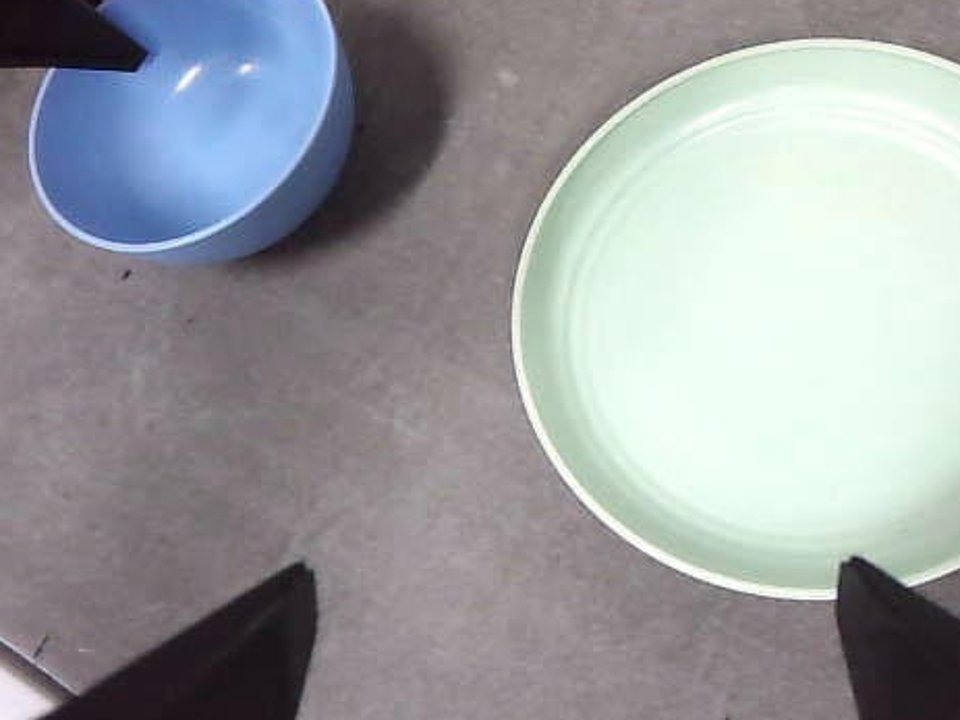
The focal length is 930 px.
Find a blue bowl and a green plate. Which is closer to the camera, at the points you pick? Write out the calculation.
Blue bowl: at (193, 156), depth ~ 41.6 cm
Green plate: at (824, 291), depth ~ 33.6 cm
Compare the depths: 33.6 < 41.6
Closer: green plate
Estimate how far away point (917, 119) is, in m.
0.341
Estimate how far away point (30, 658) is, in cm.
36.7
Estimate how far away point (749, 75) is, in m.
0.352
